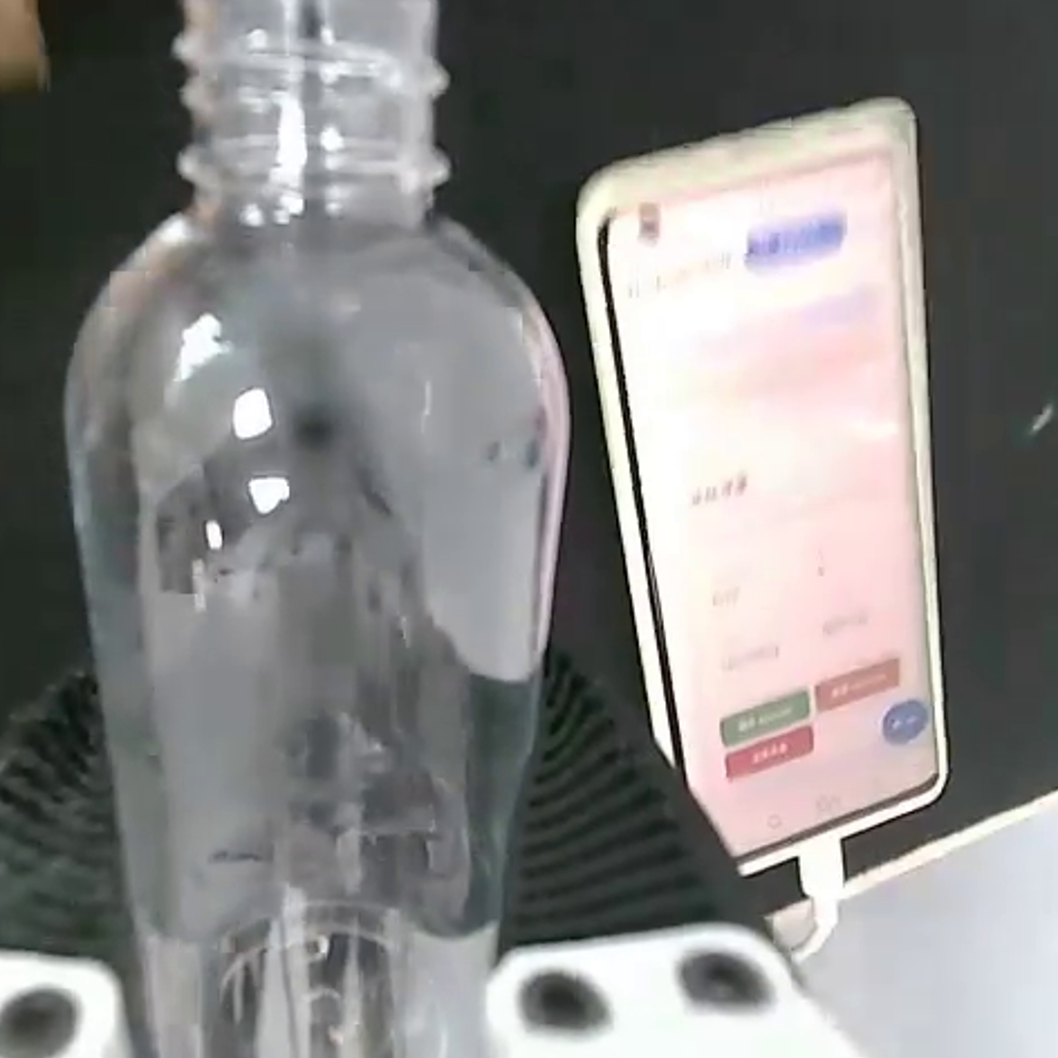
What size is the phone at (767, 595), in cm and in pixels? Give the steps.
Real span ~ 17.3 cm
Endpoints: (743, 135), (782, 856)
Span in the image = sqrt((782 - 743)**2 + (856 - 135)**2) = 722 px
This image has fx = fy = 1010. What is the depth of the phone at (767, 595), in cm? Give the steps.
Distance from the camera = focal length * real span / span in the image = 1010 * 17.3 / 722 = 24.2 cm
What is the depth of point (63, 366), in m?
0.198
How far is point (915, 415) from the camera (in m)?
0.239
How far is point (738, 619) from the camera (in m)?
0.240
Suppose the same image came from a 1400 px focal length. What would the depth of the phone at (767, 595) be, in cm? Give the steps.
Distance from the camera = focal length * real span / span in the image = 1400 * 17.3 / 722 = 33.5 cm
